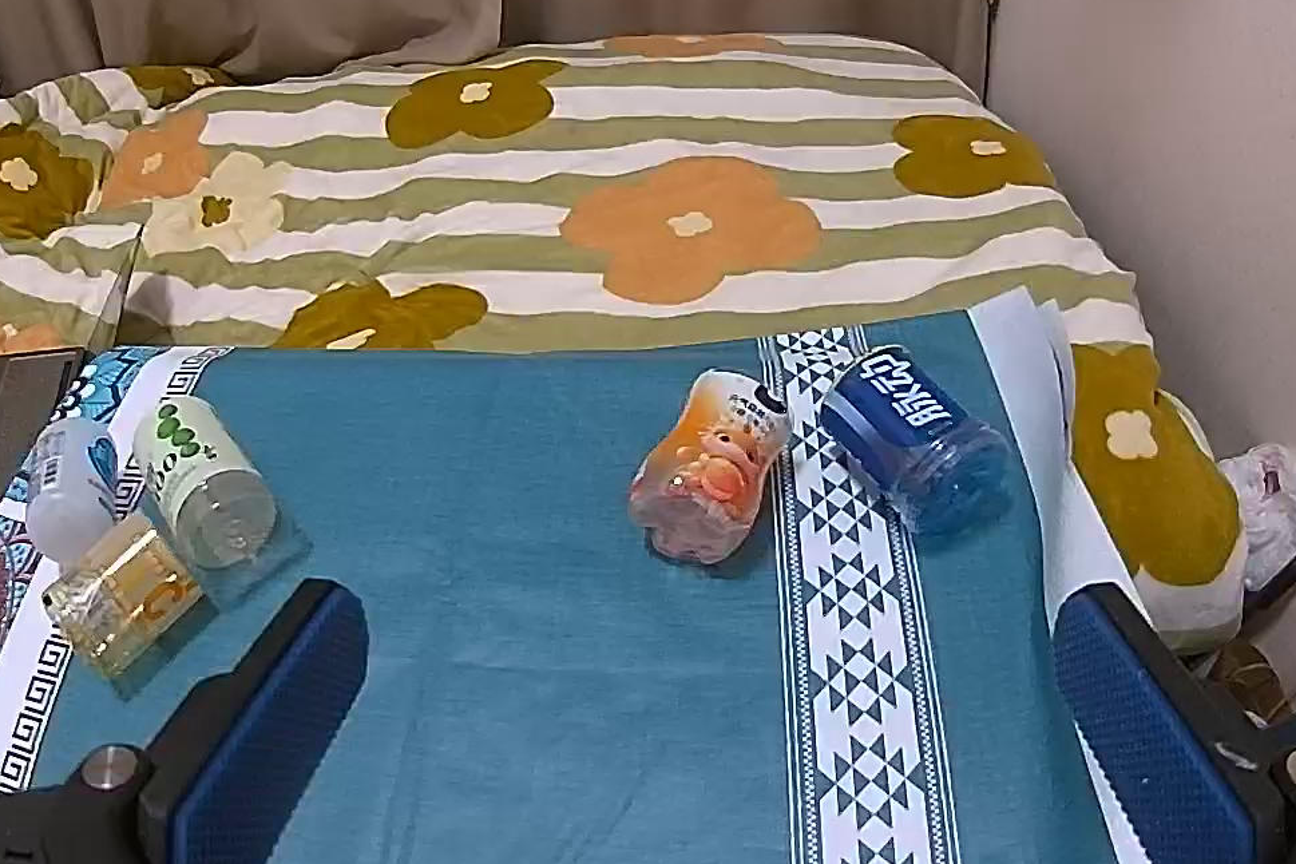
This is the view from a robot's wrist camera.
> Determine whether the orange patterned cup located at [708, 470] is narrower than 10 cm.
Yes.
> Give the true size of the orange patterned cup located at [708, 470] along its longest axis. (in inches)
3.9 in.
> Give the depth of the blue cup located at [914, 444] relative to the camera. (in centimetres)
38.7 cm.
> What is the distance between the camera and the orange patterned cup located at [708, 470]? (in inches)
14.8 in.
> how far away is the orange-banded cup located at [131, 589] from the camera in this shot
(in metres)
0.327 m.
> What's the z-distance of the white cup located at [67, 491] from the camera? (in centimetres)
36.2 cm.
